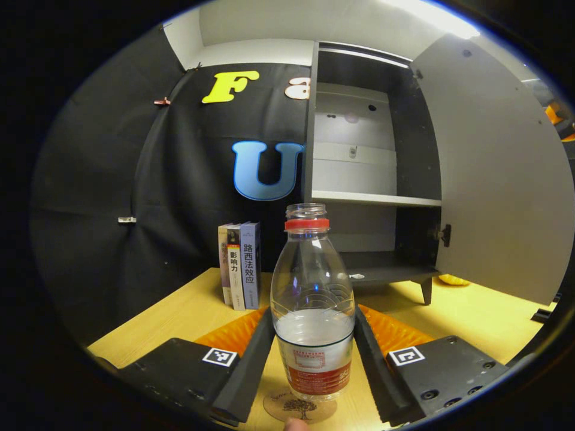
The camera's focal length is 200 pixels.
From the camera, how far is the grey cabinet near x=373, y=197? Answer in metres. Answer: 0.364 m or so.
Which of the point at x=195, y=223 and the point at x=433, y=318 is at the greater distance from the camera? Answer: The point at x=195, y=223, by depth.
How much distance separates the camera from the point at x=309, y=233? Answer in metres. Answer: It's about 0.117 m away.
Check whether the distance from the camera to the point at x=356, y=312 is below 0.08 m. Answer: no
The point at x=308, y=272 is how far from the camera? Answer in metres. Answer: About 0.105 m.
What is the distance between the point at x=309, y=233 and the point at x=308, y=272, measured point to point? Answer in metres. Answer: 0.027 m
